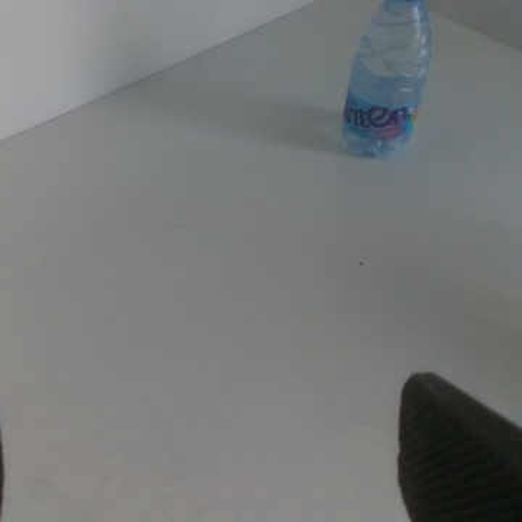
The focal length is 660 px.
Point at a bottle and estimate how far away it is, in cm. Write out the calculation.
Position in the image: (387, 87)
Edges: (351, 70), (425, 85)
Span in the image = √((425 − 351)² + (85 − 70)²) = 76 px
Physical span ≈ 6.3 cm
Distance from the camera = focal length × physical span / span in the image = 660 × 6.3 / 76 = 54.7 cm
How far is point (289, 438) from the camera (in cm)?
42.5
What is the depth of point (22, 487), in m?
0.412
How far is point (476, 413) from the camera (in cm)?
9.8
